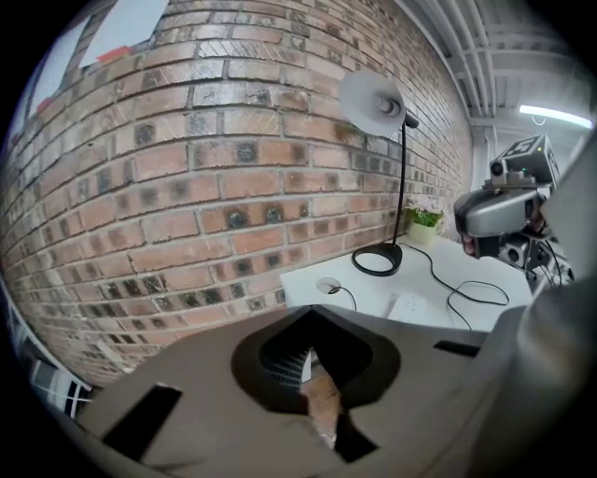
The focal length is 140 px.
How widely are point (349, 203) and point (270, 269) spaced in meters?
0.280

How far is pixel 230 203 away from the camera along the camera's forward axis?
24.9 cm

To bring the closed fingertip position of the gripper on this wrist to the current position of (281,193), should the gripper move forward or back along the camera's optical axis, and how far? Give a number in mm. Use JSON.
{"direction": "forward", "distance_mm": 181}

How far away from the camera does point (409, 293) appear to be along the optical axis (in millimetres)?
270

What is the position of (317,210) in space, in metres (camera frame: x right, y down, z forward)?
(0.019, -0.059, 0.347)

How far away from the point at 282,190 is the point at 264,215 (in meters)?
0.064

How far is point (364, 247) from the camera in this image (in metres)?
0.462

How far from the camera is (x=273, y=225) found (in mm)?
307

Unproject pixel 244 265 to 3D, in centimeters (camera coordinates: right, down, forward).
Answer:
(-15.0, 7.3, 30.2)

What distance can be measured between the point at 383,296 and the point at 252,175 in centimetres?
37.3

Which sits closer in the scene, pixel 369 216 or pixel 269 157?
pixel 269 157

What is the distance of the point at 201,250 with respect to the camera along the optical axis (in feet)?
0.808

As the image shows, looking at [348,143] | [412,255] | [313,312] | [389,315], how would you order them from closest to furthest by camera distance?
[313,312]
[389,315]
[348,143]
[412,255]

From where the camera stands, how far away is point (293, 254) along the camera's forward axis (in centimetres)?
35.6

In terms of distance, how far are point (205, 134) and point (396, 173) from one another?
0.580 metres

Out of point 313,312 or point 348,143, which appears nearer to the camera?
point 313,312

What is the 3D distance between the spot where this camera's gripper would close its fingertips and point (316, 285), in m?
0.224

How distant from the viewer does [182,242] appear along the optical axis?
0.732 ft

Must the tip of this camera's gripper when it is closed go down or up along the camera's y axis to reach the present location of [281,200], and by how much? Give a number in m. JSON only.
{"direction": "up", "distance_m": 0.127}

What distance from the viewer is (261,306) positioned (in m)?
0.361

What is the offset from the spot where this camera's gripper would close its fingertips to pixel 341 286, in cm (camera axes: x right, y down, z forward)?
(6.6, 6.8, 20.2)

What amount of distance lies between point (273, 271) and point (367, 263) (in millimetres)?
267

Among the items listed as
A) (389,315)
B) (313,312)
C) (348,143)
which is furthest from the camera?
(348,143)

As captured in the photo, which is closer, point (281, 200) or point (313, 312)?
point (313, 312)

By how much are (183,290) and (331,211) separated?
1.361 ft

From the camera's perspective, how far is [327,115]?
274 millimetres

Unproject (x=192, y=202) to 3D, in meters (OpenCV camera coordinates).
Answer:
(-0.217, -0.059, 0.213)
